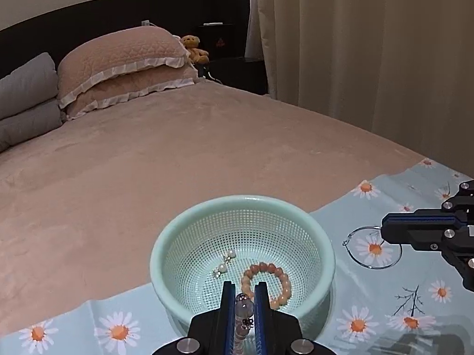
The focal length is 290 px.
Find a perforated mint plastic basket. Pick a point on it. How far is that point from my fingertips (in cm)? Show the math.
Where the fingertips would meet: pixel (241, 294), depth ~ 13.1 cm
Perforated mint plastic basket: pixel (169, 243), depth ~ 34.3 cm
Ahead = object depth - fingertip depth = 34.3 - 13.1 = 21.2 cm
Right of the fingertips ~ -8.9 cm
Down from the fingertips ~ -0.6 cm
Total distance = sqrt(ahead**2 + right**2 + down**2) = sqrt(21.2**2 + (-8.9)**2 + (-0.6)**2) = 23.0 cm
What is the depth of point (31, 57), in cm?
103.2
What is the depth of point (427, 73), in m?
0.859
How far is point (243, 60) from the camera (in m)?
1.632
